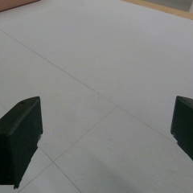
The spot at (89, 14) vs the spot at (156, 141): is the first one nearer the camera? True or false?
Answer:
False.
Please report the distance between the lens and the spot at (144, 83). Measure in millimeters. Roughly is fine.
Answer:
232
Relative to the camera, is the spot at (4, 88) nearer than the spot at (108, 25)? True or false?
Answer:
True.
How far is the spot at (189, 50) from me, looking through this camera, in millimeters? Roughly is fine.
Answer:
291
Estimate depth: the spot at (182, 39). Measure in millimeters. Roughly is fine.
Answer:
314
